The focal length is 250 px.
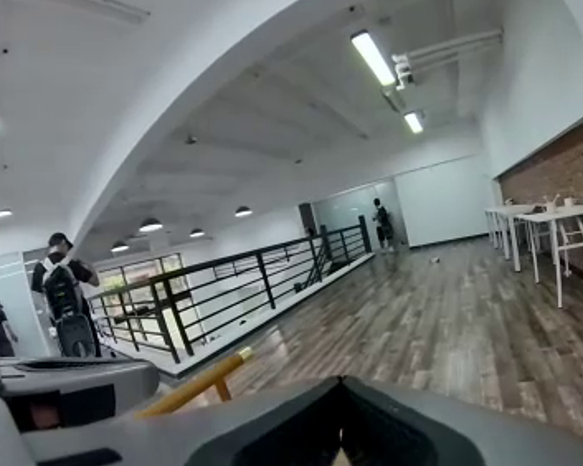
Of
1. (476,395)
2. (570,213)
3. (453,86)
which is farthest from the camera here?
(453,86)

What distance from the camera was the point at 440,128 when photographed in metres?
4.300

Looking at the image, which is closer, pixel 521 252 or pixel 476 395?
pixel 476 395

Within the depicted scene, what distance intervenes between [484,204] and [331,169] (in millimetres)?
3268

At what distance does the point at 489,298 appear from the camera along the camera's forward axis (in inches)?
72.87

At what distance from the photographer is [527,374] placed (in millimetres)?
821

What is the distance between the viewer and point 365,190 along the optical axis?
4.920 meters

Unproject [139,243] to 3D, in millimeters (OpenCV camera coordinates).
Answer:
(-3246, 179, 5130)

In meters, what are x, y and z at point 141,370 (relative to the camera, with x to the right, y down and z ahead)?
(-0.099, 0.084, 0.139)

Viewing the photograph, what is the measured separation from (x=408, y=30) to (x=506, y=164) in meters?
2.577

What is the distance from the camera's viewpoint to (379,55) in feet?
7.811

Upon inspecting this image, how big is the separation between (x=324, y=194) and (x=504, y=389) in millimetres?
4746

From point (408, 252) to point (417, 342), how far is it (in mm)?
3500

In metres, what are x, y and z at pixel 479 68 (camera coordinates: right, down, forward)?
(2.637, -2.557, 2.734)

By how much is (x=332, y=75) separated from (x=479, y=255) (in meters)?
3.619

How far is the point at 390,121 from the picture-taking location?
4.646 metres

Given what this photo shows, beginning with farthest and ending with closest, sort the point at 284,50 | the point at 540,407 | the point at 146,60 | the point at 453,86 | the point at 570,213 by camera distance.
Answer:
1. the point at 453,86
2. the point at 284,50
3. the point at 146,60
4. the point at 570,213
5. the point at 540,407

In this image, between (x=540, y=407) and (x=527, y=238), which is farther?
(x=527, y=238)

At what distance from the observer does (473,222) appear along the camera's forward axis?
13.722ft

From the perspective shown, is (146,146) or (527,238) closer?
(146,146)

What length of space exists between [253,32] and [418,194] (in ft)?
14.547

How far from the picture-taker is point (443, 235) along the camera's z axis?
4.477 meters

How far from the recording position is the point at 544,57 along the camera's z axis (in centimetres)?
117.8
